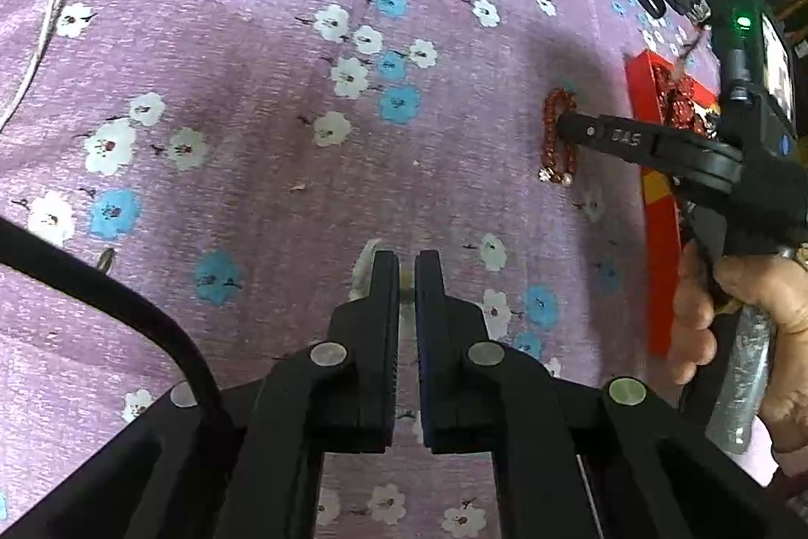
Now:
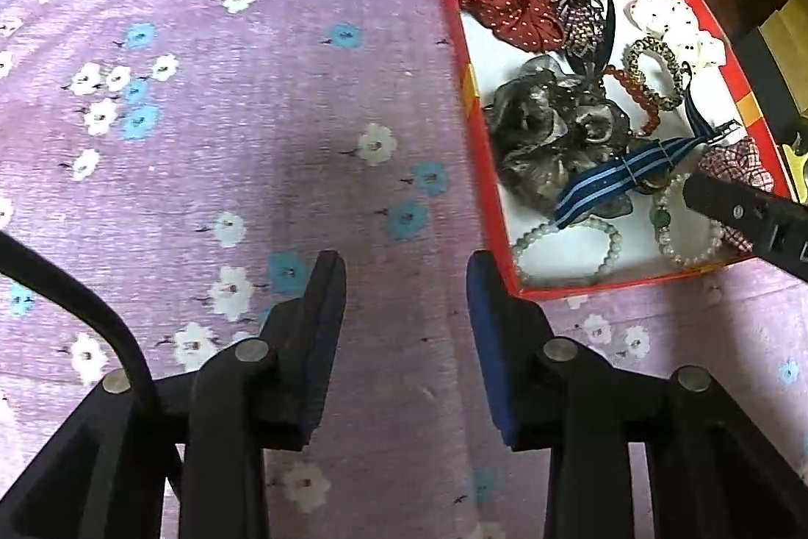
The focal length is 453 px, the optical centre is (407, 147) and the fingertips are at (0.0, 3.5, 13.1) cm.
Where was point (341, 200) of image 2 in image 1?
[573, 246]
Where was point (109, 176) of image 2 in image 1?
[365, 155]
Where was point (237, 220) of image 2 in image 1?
[499, 244]
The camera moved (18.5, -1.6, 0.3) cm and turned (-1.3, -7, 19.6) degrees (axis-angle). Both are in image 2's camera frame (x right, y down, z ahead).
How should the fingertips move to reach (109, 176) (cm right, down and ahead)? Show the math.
Match in image 1: (365, 155)
Lens distortion: too large to triangulate
Depth by eye ≈ 22.6 cm
Right of the camera ≈ -17.8 cm
Down from the camera ≈ 1.7 cm
From the fingertips = (right, down, depth) - fingertips = (-17.8, 1.7, 22.6) - (0.0, 3.5, 13.1) = (-17.8, -1.8, 9.5) cm
Is that point where the fingertips would close? no
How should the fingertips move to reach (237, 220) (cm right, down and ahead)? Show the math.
Match in image 1: (499, 244)
Lens distortion: small
With the camera's turn undone = (499, 244) rotated by (1.3, 7, -19.6) degrees = (584, 190)
Disparity in x = 584 - 237 = 347 px
Pixels from centre = 584 - 407 = 177 px
Depth = (focal length × move right - pixels from centre × move ahead) / disparity = (453 × 18.5 - 177 × 0.3) / 347 = (8380.5 - 53.1) / 347 = 8327.4 / 347 = 24.0 cm
Right of the camera ≈ -9.6 cm
Down from the camera ≈ 4.1 cm
From the fingertips = (right, down, depth) - fingertips = (-9.6, 4.1, 24.0) - (0.0, 3.5, 13.1) = (-9.6, 0.6, 10.9) cm
Is that point where the fingertips would close? no
